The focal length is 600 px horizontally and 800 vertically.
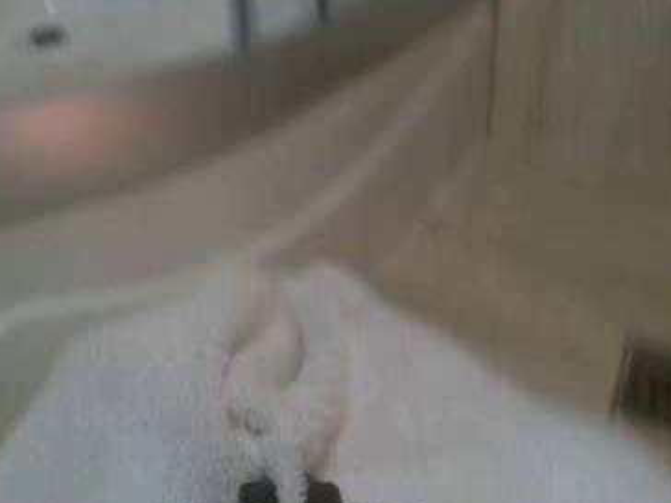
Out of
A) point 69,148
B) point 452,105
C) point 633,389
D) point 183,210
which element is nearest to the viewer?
point 69,148

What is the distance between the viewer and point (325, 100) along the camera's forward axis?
53.9cm

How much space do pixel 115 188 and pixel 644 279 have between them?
1.628 ft

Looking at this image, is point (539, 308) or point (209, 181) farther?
point (539, 308)

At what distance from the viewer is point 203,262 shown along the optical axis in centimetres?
45.6

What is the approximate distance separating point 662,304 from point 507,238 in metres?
0.150

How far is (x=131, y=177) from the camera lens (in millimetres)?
414

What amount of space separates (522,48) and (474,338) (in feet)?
1.376

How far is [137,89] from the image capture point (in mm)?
408

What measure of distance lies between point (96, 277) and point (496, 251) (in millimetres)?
414

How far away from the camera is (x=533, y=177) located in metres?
0.788

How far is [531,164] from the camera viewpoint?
0.815 metres

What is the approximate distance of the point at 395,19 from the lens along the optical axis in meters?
0.625

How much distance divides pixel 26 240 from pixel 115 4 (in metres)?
0.758

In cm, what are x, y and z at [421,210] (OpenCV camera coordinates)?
(9.5, -3.3, 70.7)

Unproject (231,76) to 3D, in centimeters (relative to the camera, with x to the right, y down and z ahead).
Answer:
(-8.0, -9.9, 45.6)

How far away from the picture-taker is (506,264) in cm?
63.1

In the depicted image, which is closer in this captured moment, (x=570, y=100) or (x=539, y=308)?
(x=539, y=308)

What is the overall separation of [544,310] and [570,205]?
7.51 inches

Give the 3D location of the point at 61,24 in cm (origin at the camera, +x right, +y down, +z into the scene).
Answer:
(-47.5, -29.6, 100.5)

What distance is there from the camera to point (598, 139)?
0.826 m

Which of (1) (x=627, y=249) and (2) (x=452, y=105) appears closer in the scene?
(1) (x=627, y=249)

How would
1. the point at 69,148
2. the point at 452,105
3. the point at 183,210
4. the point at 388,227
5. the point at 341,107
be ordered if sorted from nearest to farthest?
the point at 69,148 → the point at 183,210 → the point at 341,107 → the point at 388,227 → the point at 452,105
